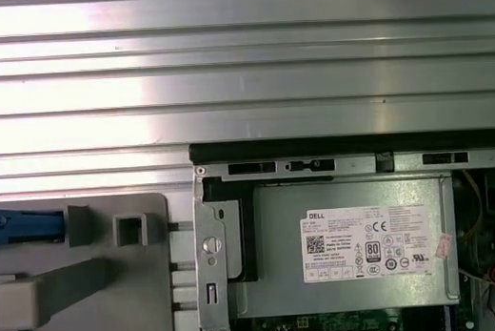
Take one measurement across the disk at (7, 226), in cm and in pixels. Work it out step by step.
Physical size ≈ 2.3 cm
Opposite edges: (7, 210), (9, 243)
Apparent size = √((9 - 7)² + (243 - 210)²) = 33 px
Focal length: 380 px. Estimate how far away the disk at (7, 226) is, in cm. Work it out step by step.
Distance = focal length · physical size / apparent size = 380 · 2.3 / 33 = 26.5 cm
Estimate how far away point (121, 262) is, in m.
0.37
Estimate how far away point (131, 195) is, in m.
0.37
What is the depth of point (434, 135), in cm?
21.4
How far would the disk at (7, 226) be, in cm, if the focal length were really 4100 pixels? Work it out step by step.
Distance = focal length · physical size / apparent size = 4100 · 2.3 / 33 = 285.8 cm
